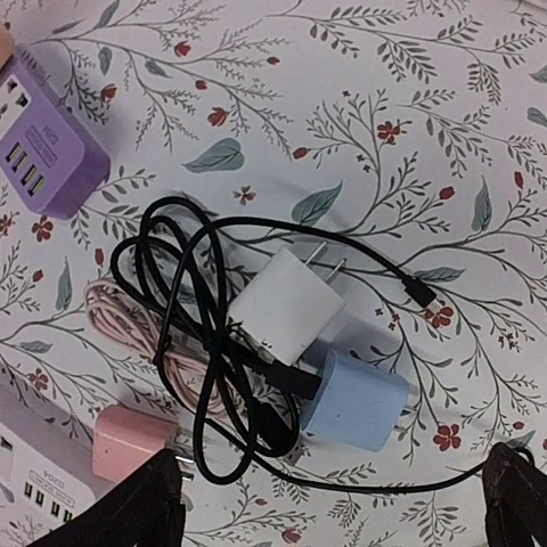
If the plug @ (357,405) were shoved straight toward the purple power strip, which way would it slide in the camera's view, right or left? Left.
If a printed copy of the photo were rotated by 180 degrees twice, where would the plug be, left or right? Right.
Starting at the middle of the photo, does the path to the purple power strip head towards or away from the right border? Away from.
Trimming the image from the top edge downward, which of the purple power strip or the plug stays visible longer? The plug.
